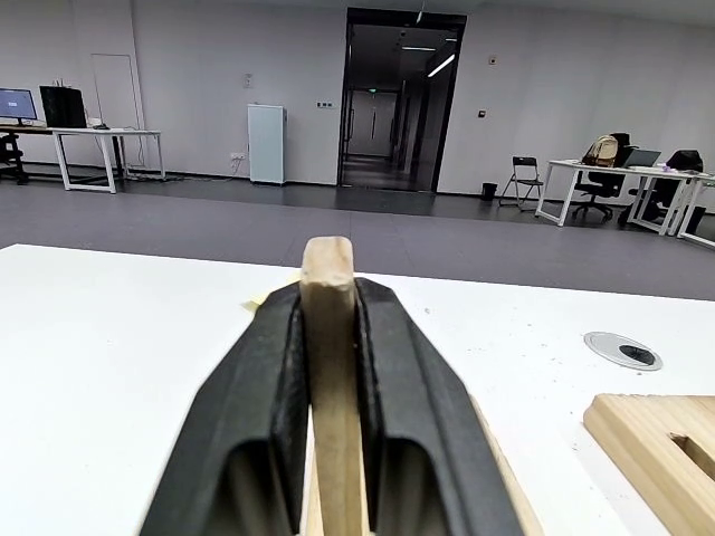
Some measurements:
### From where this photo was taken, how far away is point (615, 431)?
around 0.225 metres

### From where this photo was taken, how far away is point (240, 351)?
around 0.062 metres

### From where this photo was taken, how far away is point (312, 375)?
around 0.076 metres

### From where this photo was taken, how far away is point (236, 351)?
around 0.062 metres

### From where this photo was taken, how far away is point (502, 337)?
around 0.359 metres

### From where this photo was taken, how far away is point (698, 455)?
around 0.205 metres

